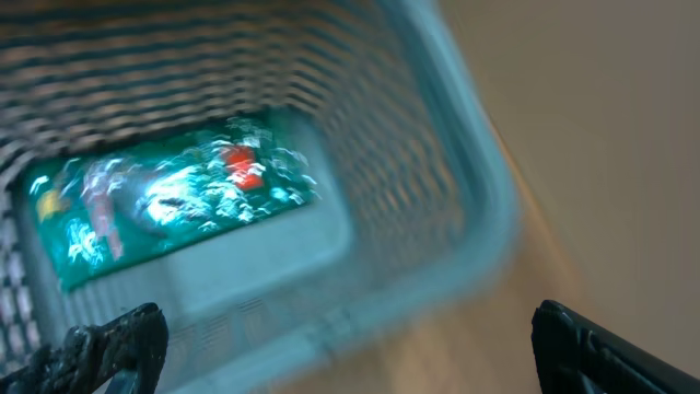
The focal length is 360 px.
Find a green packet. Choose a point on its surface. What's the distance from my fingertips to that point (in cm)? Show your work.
Where the fingertips would meet: pixel (347, 323), depth ≈ 9.5 cm
Green packet: pixel (129, 203), depth ≈ 40.6 cm
Ahead = object depth - fingertip depth = 40.6 - 9.5 = 31.1 cm
Right of the fingertips ≈ -25.4 cm
Down from the fingertips ≈ -2.8 cm
Straight-line distance = √(ahead² + right² + down²) = √(31.1² + (-25.4)² + (-2.8)²) = 40.3 cm
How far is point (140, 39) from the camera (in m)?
0.297
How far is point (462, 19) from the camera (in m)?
0.627
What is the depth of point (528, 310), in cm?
58.3
